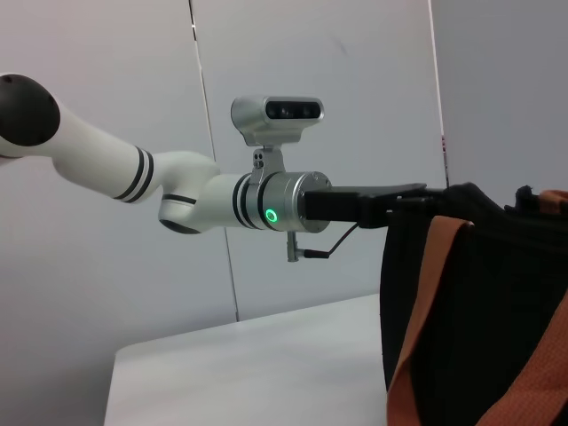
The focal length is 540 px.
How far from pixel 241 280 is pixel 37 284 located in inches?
11.98

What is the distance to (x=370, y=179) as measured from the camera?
922mm

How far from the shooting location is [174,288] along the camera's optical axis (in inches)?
33.62

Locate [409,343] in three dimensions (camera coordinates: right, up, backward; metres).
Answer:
(0.079, -0.085, -0.357)

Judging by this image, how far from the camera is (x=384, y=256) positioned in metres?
0.41

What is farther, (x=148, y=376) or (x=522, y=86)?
(x=522, y=86)

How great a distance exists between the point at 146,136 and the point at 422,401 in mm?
611

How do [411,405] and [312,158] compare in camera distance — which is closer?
[411,405]

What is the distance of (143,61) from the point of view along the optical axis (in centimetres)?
81.7

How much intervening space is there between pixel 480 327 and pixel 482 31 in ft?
2.06

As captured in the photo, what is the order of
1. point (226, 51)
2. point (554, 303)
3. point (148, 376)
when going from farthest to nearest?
point (226, 51), point (148, 376), point (554, 303)

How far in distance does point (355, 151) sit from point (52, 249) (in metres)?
0.50

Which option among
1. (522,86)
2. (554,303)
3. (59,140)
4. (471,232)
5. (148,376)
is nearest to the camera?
(554,303)

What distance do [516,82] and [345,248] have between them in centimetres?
36.6

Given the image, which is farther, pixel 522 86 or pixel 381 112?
pixel 381 112

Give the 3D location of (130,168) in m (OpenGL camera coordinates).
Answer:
(-0.158, 0.046, -0.536)

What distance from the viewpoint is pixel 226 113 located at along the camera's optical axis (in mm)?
854

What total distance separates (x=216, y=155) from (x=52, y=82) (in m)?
0.26

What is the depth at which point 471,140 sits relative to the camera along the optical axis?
874 mm

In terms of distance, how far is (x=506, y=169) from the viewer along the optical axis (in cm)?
80.4

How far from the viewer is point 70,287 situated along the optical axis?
81.6 centimetres

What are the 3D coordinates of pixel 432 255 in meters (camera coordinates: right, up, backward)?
(0.095, -0.027, -0.358)

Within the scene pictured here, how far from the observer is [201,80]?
84.0cm
